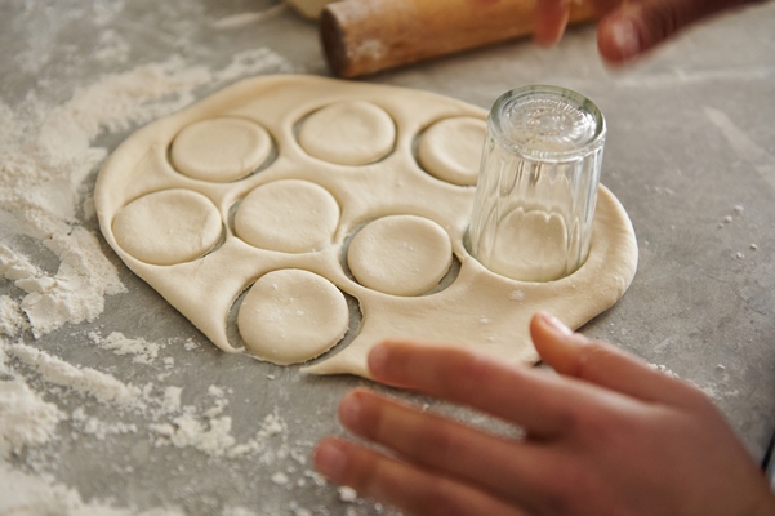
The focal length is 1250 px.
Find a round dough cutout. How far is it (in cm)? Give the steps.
Pixel: (292, 316)
Opposite edges: (237, 325), (347, 307)
Size in the image = sqrt((347 - 237)**2 + (325 - 307)**2) = 111 px
Real size ~ 5.8 cm
Depth = focal length * real size / size in the image = 1250 * 5.8 / 111 = 65.3 cm
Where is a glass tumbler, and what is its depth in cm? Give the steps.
Pixel: (537, 183)
Opposite edges: (521, 279), (555, 88)
Size in the image = sqrt((555 - 521)**2 + (279 - 88)**2) = 194 px
Real size ~ 10.4 cm
Depth = focal length * real size / size in the image = 1250 * 10.4 / 194 = 67.0 cm
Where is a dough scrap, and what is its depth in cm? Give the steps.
Pixel: (357, 203)
Opposite edges: (102, 172), (620, 292)
Size in the image = sqrt((620 - 102)**2 + (292 - 172)**2) = 532 px
Real size ~ 29.7 cm
Depth = focal length * real size / size in the image = 1250 * 29.7 / 532 = 69.8 cm
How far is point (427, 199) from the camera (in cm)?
72.3
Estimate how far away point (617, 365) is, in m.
0.557
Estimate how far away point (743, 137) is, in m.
0.795
